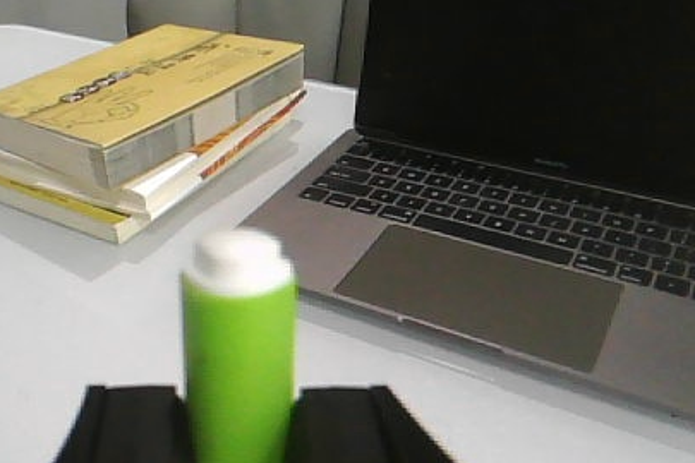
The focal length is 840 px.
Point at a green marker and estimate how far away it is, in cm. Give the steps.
Position in the image: (239, 278)
Edges: (194, 441), (284, 441)
Size in pixels = 284 - 194 = 90 px
Physical size ~ 1.1 cm
Distance = focal length * physical size / size in pixels = 840 * 1.1 / 90 = 10.3 cm
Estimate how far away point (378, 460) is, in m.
0.098
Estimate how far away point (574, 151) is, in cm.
59.8
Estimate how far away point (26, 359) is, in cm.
44.9
